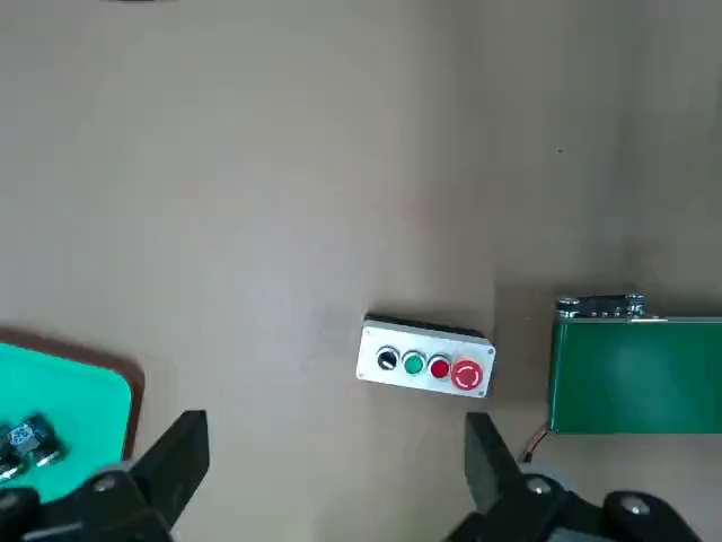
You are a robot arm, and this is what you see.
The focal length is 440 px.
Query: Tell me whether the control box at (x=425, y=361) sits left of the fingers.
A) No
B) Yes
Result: A
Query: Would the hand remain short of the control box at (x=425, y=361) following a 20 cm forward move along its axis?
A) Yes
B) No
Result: A
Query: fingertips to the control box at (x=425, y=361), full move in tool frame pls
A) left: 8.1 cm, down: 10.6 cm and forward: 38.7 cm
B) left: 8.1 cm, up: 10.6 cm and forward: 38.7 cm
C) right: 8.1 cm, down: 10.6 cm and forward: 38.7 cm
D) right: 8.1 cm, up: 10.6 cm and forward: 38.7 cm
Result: C
